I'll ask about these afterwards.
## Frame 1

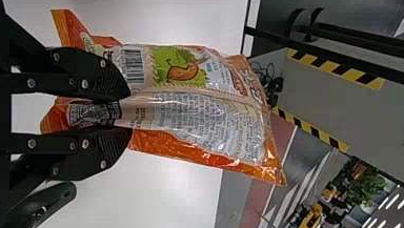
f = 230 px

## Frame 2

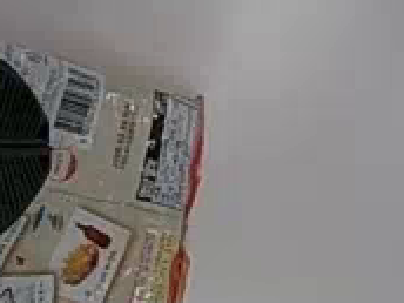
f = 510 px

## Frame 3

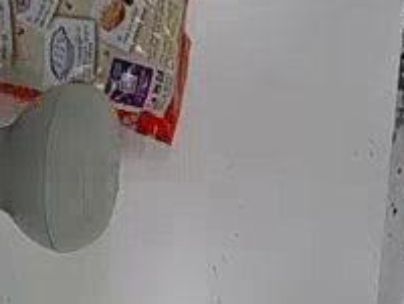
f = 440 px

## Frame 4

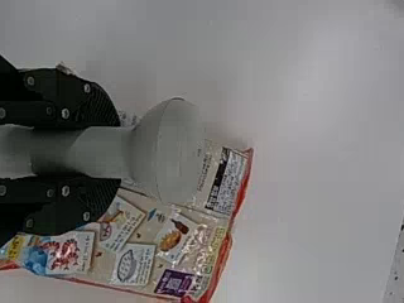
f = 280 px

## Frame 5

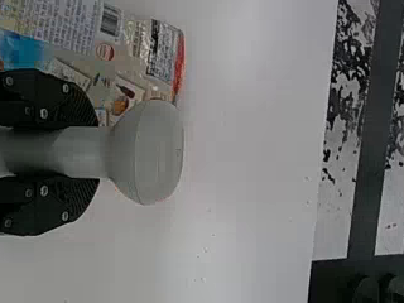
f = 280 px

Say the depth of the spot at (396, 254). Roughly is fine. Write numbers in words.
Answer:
Seven feet.
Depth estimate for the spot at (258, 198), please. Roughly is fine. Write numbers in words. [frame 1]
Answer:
Twelve feet.
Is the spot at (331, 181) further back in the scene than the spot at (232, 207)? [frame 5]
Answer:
Yes.
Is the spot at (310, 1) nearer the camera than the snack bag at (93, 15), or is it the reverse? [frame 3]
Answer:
The snack bag at (93, 15).
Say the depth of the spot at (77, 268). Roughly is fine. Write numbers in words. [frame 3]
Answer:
One foot.
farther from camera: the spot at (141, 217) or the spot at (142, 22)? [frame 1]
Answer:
The spot at (141, 217).
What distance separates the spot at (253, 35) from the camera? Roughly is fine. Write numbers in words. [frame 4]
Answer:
One foot.
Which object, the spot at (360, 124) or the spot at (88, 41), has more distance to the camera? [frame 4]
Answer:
The spot at (360, 124).
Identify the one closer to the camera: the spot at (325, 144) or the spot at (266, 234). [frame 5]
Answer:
The spot at (266, 234).
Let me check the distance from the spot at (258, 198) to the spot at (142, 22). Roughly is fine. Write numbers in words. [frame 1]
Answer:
Thirteen feet.
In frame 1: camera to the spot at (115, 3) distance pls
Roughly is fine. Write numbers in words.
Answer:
One foot.
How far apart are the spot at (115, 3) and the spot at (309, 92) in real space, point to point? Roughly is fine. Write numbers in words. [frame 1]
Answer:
Seven feet.
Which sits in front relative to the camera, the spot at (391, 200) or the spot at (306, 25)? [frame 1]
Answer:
The spot at (306, 25).
